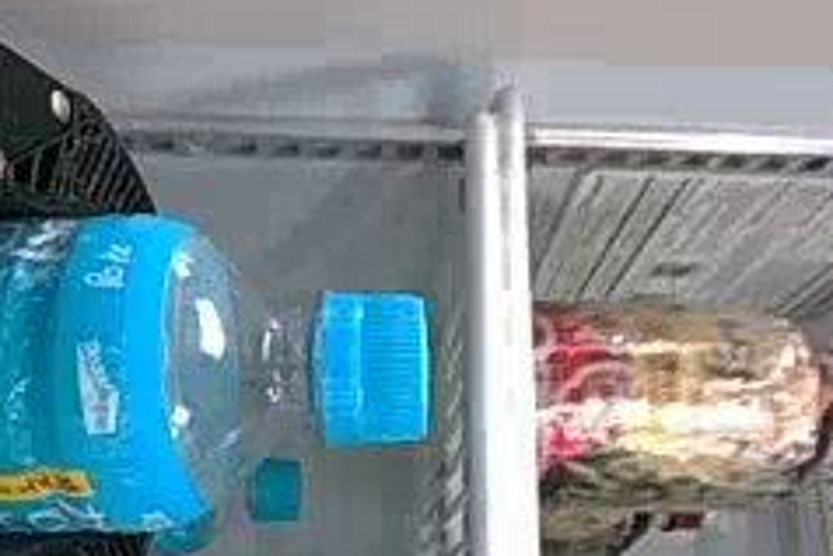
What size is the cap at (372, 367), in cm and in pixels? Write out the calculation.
Real span ≈ 3.1 cm
Edges: (372, 295), (372, 442)
Span in the image = 442 - 295 = 147 px
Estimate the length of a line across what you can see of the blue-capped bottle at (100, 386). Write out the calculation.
Real span ≈ 5.9 cm
Edges: (96, 222), (104, 526)
Span in the image = √((104 - 96)² + (526 - 222)²) = 304 px
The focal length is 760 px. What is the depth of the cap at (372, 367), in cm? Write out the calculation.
Depth = focal length · real span / span in the image = 760 · 3.1 / 147 = 16.0 cm
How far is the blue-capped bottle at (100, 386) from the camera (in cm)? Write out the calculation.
Depth = focal length · real span / span in the image = 760 · 5.9 / 304 = 14.8 cm
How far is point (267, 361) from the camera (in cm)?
16.2
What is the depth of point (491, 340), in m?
0.186
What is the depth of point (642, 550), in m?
0.533
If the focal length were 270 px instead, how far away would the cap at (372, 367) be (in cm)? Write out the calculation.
Depth = focal length · real span / span in the image = 270 · 3.1 / 147 = 5.7 cm
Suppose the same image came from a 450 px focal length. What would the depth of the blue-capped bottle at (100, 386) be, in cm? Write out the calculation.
Depth = focal length · real span / span in the image = 450 · 5.9 / 304 = 8.7 cm
